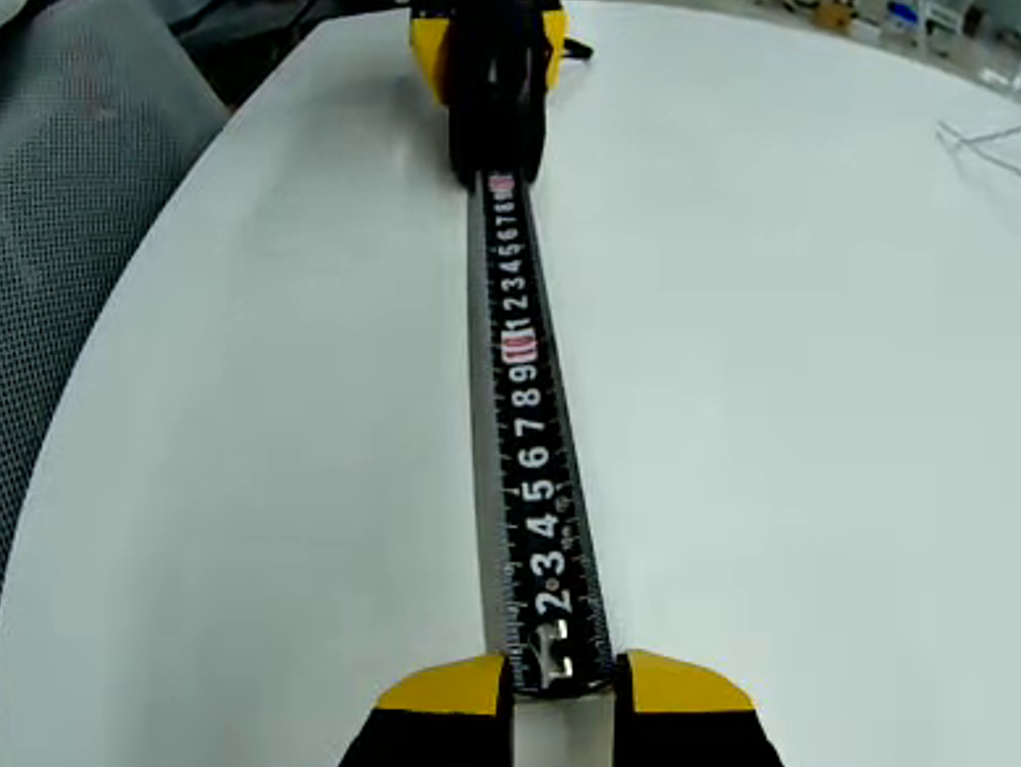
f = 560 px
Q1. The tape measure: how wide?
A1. approx. 2.7 centimeters

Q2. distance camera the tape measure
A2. approx. 14.4 centimeters

